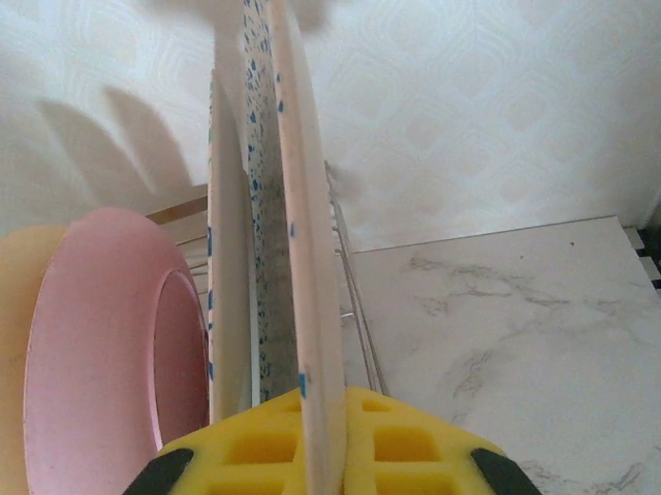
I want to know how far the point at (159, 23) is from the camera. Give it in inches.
8.4 in
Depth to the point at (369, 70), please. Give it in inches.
9.2 in
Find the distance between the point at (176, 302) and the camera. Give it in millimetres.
231 mm
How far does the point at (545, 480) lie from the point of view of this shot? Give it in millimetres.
245 mm
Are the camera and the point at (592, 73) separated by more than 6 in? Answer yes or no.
yes
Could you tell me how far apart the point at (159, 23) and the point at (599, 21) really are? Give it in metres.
0.232 m
